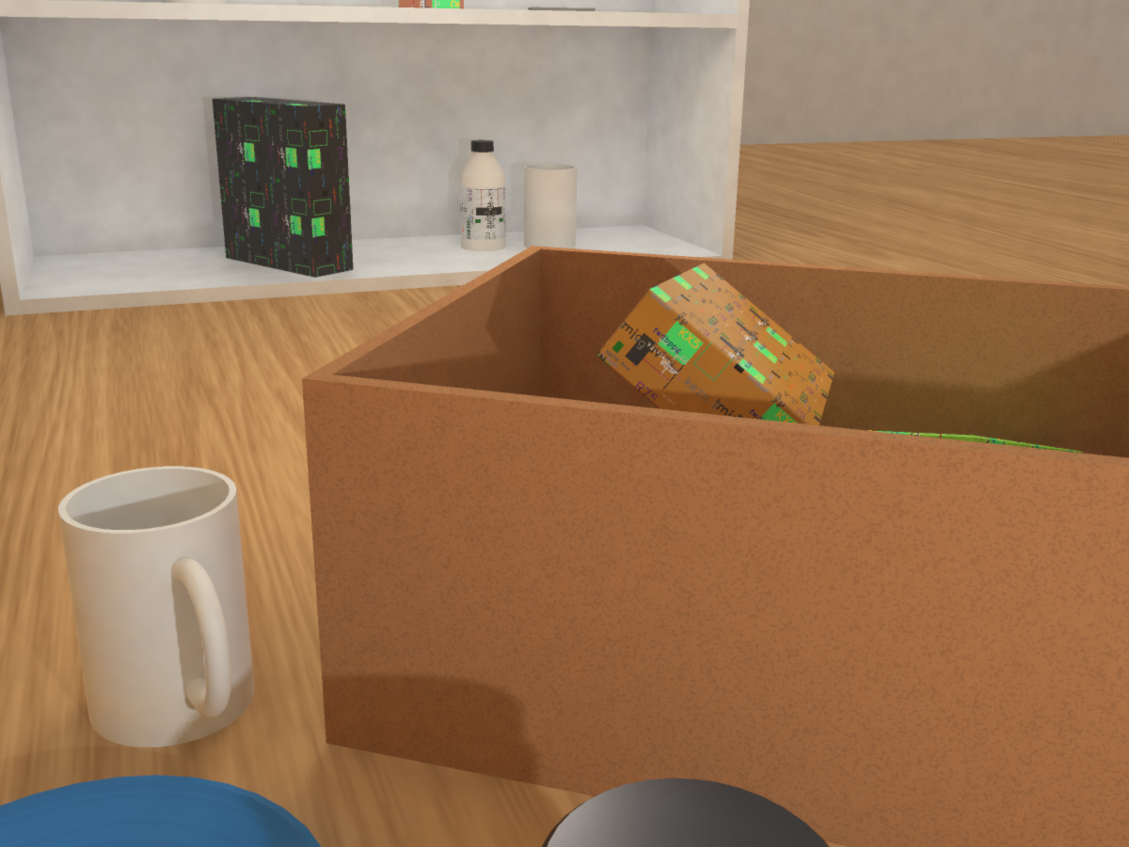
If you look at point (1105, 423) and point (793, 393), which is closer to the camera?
point (793, 393)

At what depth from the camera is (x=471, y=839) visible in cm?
44.1

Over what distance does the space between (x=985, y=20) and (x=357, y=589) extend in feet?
10.83

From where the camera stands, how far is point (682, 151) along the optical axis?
1.56 m

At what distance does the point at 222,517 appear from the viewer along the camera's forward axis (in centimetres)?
48.3

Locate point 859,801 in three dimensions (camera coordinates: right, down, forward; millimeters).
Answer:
(114, 146, 432)

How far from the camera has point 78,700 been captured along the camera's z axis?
1.725 ft

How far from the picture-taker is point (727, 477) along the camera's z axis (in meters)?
0.40

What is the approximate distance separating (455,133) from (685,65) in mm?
330

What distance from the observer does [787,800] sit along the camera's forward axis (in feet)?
1.45

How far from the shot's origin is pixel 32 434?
2.822ft

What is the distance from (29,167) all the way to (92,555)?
3.610 feet

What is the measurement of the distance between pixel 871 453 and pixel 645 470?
0.08 metres

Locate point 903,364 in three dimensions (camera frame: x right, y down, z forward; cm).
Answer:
(20.1, -3.5, 66.3)

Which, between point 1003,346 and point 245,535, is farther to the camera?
point 245,535

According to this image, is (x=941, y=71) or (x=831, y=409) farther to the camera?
(x=941, y=71)

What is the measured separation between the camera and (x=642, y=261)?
2.254ft

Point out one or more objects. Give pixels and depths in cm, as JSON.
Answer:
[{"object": "box", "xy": [716, 354], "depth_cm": 47.7}]
